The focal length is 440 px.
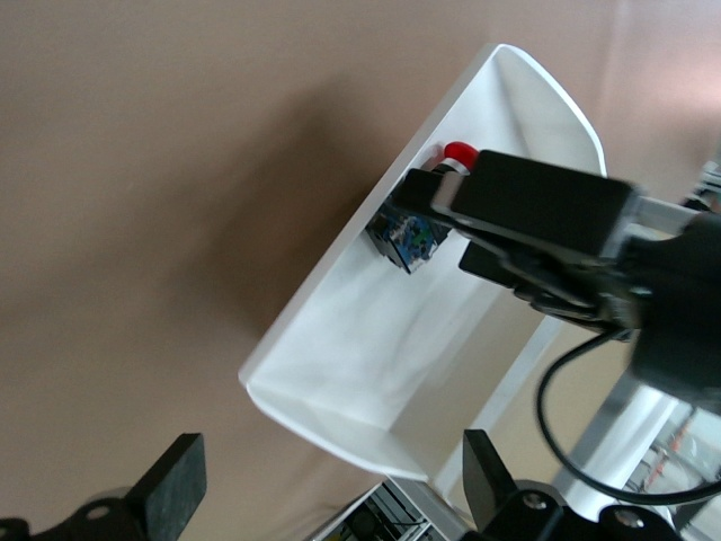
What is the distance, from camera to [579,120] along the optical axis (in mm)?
292

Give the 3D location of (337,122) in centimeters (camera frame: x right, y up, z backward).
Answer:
(-2.4, 13.7, -39.0)

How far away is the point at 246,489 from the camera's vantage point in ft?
1.75

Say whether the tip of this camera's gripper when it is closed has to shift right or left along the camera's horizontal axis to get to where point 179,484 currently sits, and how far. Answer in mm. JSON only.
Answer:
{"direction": "left", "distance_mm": 45}

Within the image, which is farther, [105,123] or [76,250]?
[76,250]

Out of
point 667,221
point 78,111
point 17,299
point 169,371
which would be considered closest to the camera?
point 78,111

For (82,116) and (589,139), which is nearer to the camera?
(82,116)

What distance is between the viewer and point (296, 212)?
404 mm

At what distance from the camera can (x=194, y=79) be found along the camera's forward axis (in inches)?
11.82

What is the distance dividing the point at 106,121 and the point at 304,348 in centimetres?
19.4

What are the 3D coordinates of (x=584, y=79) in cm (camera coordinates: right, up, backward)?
(32.3, 28.8, -63.5)

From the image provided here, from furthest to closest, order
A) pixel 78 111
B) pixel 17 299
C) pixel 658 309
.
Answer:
pixel 17 299 > pixel 78 111 > pixel 658 309

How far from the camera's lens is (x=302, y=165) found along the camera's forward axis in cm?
38.7

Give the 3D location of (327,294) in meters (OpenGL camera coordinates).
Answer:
(-0.024, -0.012, -0.281)

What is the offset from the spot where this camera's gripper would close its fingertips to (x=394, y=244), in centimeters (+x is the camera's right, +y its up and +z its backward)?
(2.9, 8.1, -9.4)

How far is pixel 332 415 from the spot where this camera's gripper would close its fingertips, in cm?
16.4

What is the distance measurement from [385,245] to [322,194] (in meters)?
0.17

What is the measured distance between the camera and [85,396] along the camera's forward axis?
0.35 metres

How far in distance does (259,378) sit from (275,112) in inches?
8.28

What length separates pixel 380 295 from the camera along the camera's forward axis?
31.3 cm

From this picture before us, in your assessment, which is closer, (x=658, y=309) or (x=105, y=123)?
(x=658, y=309)

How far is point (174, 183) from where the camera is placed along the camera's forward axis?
32.2 centimetres

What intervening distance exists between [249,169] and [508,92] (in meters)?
0.20

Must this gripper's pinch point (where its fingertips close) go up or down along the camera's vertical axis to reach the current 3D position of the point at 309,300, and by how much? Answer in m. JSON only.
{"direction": "up", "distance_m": 0.048}

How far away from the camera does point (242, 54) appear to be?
1.029 feet

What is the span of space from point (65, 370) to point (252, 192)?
0.650ft

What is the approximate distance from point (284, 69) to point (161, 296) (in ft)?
0.68
